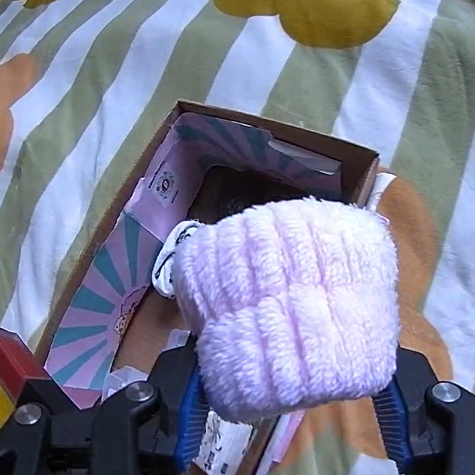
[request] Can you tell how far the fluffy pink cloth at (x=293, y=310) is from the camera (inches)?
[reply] Roughly 3.4 inches from the viewpoint.
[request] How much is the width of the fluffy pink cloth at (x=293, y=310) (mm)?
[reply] 55 millimetres
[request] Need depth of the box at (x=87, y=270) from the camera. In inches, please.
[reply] Somewhere near 10.0 inches.
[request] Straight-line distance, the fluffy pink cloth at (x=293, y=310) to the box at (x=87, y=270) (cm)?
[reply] approx 22.4 centimetres
